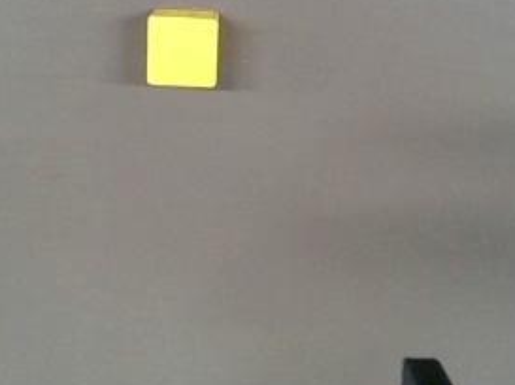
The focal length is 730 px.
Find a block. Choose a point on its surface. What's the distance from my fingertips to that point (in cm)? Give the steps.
Where the fingertips would meet: pixel (194, 376), depth: about 16.4 cm
Block: pixel (183, 50), depth: about 51.5 cm
Forward = object depth - fingertip depth = 51.5 - 16.4 = 35.1 cm
Right of the fingertips: about -3.0 cm
Down from the fingertips: about -10.2 cm
Straight-line distance = sqrt(forward^2 + right^2 + down^2) = sqrt(35.1^2 + (-3.0)^2 + (-10.2)^2) = 36.7 cm
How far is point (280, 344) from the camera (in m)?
0.629
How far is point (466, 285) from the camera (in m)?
0.618
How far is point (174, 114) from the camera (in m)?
0.579
